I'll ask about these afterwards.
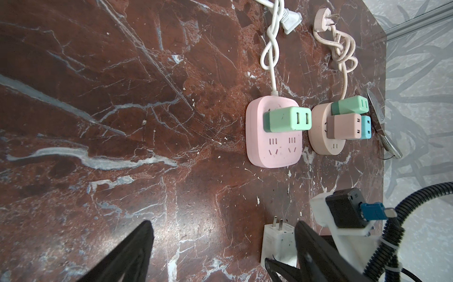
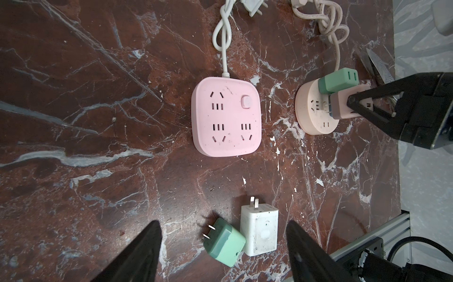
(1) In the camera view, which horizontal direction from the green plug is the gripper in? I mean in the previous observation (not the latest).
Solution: Left.
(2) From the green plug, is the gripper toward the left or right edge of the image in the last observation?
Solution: Left.
